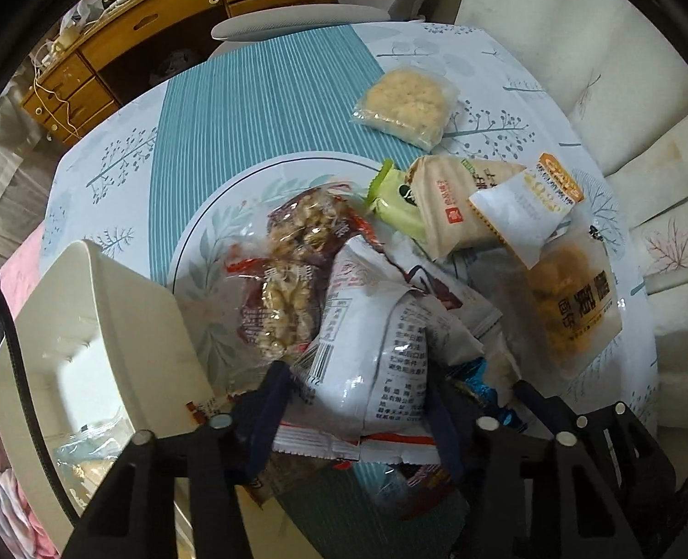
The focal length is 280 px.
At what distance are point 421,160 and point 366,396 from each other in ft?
0.448

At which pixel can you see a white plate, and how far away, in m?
(224,216), 0.186 m

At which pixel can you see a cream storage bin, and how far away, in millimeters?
[110, 335], 84 millimeters

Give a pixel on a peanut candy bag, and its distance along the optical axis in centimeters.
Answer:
[288,280], 14.5 centimeters

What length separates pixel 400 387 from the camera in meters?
0.085

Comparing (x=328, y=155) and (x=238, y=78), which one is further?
(x=238, y=78)

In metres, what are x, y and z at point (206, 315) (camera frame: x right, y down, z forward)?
(-0.092, 0.023, 0.171)

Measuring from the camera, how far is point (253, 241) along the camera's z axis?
7.14 inches

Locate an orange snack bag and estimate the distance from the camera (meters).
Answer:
(573, 303), 0.128 meters

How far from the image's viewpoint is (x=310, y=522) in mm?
138

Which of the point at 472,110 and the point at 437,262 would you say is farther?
the point at 472,110

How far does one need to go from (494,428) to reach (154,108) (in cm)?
38.2

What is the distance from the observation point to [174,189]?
0.633 ft

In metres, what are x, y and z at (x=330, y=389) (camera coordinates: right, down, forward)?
(-0.005, 0.036, 0.089)

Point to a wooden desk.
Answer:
[101,46]

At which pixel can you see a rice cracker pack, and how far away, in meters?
(405, 106), 0.172 meters

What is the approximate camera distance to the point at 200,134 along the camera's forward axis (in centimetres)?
20.4

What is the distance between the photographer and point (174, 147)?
7.99 inches

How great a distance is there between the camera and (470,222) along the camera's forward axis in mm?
148

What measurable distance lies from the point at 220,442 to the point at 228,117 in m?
0.248

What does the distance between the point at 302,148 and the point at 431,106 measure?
102 mm

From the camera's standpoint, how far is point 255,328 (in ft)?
0.460
